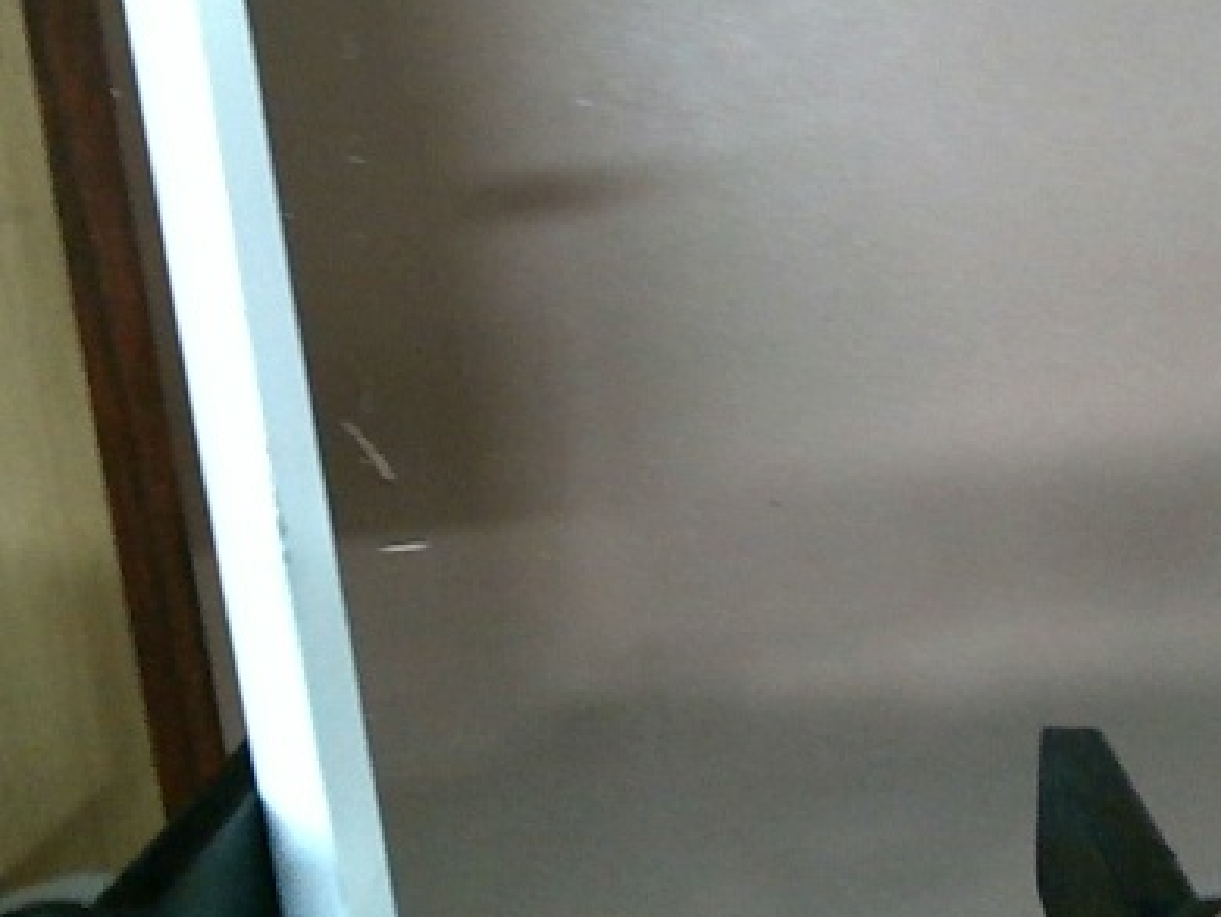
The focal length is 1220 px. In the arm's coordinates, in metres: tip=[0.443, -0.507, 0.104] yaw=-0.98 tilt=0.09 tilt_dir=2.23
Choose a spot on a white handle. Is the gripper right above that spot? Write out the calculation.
White handle: pixel (217, 380)
Spot straight below the gripper: (762, 525)
Error right in the picture ~ -0.042 m
Error up in the picture ~ 0.057 m
Picture right, in the arm's axes = (cos(yaw), sin(yaw)) = (cos(-0.98), sin(-0.98)) = (0.557, -0.830)
Picture up, in the arm's axes = (-sin(yaw), cos(yaw)) = (0.830, 0.557)
Move = error right * picture right + error up * picture up = -0.042 * (0.557, -0.830) + 0.057 * (0.830, 0.557) = (0.024, 0.067) m
New position = tip + move = (0.443, -0.507) + (0.024, 0.067) = (0.467, -0.440) m
Distance to move = sqrt(0.024**2 + 0.067**2) = 0.071 m
Lined up (within 0.02 m)? 0.071 >= 0.02, so no
